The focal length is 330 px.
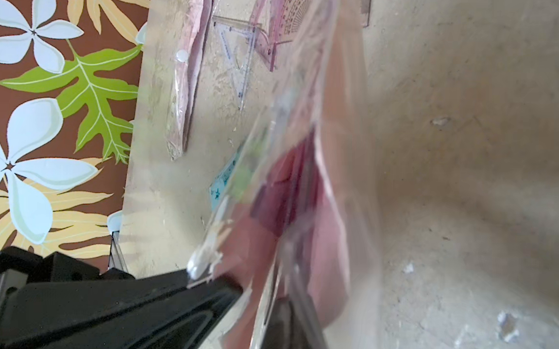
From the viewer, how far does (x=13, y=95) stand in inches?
23.12

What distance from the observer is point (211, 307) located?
130 mm

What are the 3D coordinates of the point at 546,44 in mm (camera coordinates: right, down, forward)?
(89, -40, 102)

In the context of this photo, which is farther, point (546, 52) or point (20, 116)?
point (20, 116)

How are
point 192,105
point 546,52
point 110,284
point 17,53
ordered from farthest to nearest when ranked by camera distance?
point 17,53 > point 192,105 > point 110,284 > point 546,52

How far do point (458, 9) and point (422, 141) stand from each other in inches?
2.08

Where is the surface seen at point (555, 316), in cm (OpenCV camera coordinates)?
(8.5, 4.0, 10.4)

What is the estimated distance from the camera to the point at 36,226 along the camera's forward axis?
0.661 meters

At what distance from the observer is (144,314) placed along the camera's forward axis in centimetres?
12.2

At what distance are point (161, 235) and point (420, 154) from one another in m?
0.389

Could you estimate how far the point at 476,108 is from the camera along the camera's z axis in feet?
0.396

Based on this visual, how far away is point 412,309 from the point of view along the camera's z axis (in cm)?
14.5

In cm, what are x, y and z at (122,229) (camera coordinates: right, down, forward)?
(-31.2, 9.7, 67.9)

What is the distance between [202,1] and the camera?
348 millimetres

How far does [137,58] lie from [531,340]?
0.745 meters

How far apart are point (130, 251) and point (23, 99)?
1.070 ft

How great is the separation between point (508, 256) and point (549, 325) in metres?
0.020

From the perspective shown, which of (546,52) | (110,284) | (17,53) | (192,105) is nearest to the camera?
(546,52)

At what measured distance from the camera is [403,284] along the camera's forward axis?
0.148 m

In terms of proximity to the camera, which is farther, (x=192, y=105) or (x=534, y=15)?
(x=192, y=105)

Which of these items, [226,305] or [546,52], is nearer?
[546,52]

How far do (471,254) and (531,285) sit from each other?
1.9 cm

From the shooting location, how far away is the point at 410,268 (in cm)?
14.5
